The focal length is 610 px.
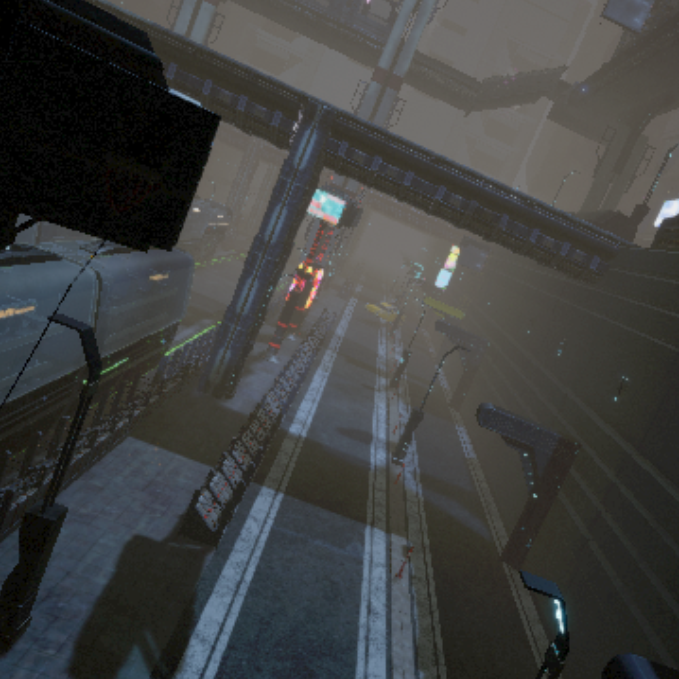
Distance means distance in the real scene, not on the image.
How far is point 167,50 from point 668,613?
76.2ft

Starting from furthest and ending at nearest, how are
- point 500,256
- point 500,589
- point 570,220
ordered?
1. point 500,256
2. point 570,220
3. point 500,589

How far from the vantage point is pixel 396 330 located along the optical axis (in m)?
58.8

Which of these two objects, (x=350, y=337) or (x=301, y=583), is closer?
(x=301, y=583)

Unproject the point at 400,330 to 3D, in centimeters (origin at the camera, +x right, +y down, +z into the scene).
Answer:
(638, -103, 5978)

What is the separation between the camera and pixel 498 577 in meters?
19.4

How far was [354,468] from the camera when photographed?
77.2 ft

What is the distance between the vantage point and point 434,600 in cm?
1683

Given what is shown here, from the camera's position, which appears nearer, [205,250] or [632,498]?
[632,498]

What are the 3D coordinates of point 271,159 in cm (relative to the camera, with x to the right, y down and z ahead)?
(-739, -2109, 7208)

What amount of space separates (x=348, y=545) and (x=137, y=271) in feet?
43.5

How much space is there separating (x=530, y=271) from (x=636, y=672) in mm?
28819

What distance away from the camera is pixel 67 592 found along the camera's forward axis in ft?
41.9

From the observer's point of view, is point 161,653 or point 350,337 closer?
point 161,653

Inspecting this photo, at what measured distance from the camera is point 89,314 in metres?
17.5

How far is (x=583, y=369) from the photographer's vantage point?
868 inches

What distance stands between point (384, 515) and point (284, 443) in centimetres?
489

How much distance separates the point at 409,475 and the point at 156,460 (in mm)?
10435

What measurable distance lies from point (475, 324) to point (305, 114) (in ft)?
81.3

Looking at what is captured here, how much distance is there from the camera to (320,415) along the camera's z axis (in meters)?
27.8

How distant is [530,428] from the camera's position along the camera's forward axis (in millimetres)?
19337

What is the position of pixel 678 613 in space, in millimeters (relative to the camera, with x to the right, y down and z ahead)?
(7223, 5816, 12058)

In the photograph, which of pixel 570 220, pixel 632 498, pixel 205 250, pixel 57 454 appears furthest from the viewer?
pixel 205 250
